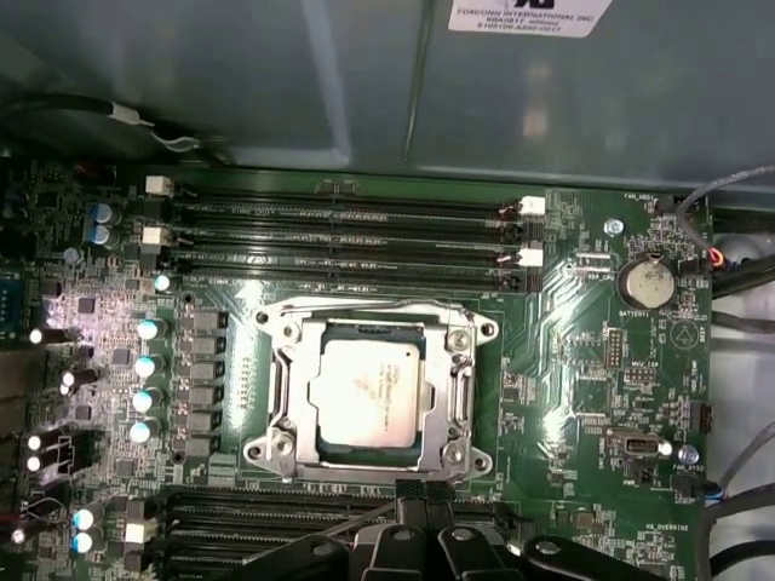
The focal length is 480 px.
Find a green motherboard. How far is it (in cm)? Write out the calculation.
Pixel: (587, 424)
Edges: (46, 370), (707, 370)
Apparent size = 707 - 46 = 661 px
Actual size ~ 27.9 cm
Distance = focal length * actual size / apparent size = 480 * 27.9 / 661 = 20.3 cm
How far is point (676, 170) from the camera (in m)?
0.184
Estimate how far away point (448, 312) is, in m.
0.199
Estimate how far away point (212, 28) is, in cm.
11.2
